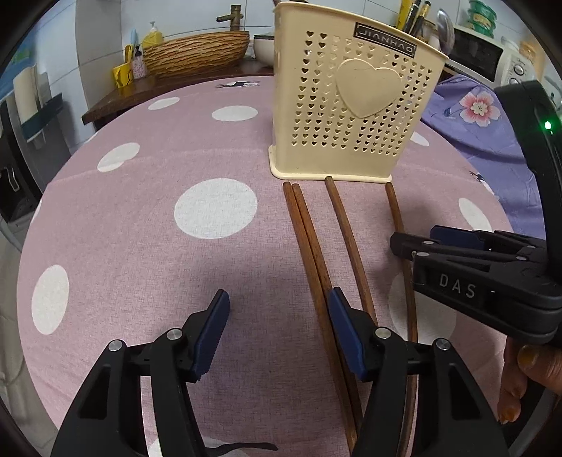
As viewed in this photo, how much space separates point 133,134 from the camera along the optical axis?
0.25 m

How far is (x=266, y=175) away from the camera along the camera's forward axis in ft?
0.65

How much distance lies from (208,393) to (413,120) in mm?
255

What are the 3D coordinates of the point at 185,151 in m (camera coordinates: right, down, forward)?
(-0.109, -0.098, 0.218)

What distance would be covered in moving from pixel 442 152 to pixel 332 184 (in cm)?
30.2

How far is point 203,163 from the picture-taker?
0.20m

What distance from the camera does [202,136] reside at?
23.9 centimetres

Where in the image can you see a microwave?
[474, 56]

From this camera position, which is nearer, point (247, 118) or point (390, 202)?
point (390, 202)

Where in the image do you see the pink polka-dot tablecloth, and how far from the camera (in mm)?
(123, 218), 156 mm

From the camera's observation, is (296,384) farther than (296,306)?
No

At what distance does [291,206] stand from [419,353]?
0.14m

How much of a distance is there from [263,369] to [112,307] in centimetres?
11.0

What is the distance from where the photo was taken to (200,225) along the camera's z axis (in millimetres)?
158

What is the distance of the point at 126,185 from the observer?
0.18 metres

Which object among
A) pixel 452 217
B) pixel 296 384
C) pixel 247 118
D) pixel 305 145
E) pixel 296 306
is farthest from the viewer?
pixel 247 118

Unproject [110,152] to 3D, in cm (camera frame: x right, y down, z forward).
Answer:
(-24.7, -12.2, 22.3)

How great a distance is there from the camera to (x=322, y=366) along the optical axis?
0.11m

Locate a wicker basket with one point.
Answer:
(197,52)

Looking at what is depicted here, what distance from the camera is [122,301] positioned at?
0.12m

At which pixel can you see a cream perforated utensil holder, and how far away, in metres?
(351, 116), 0.146 metres
